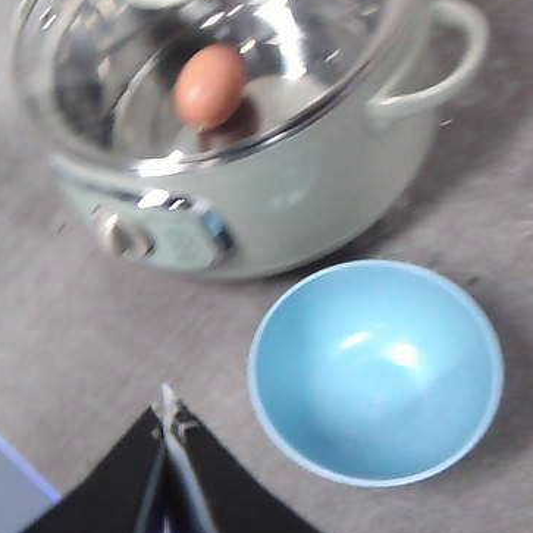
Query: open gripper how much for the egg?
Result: About 2.1 inches
